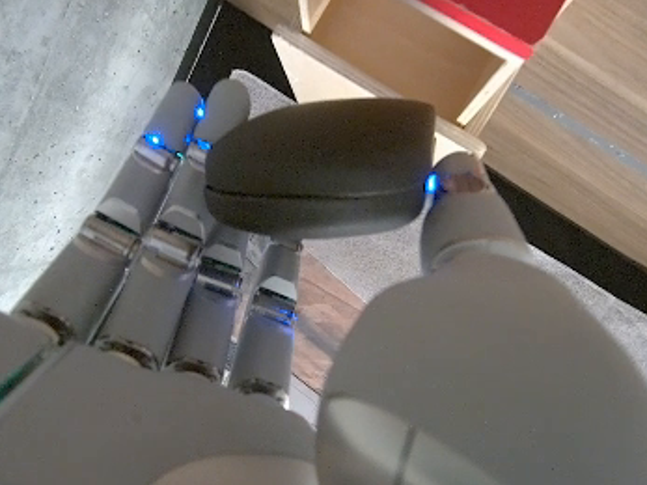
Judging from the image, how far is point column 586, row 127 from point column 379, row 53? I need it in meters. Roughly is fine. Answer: 0.24 m.
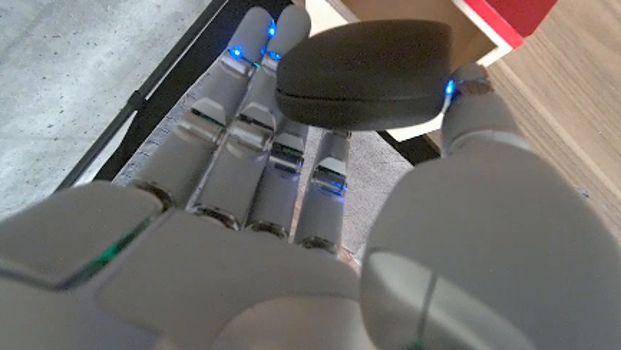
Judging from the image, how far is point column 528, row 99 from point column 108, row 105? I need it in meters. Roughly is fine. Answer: 0.80 m.
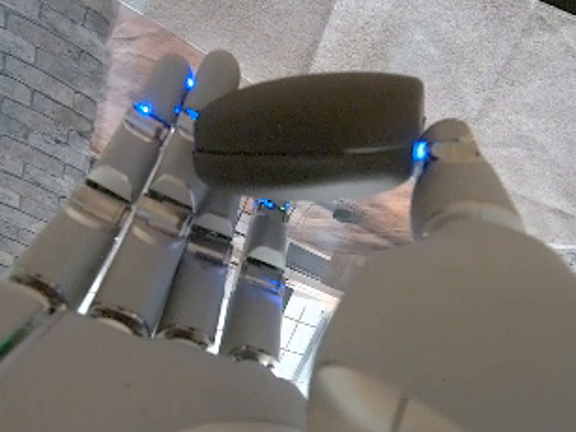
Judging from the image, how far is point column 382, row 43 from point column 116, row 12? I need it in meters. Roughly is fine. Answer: 0.31 m.
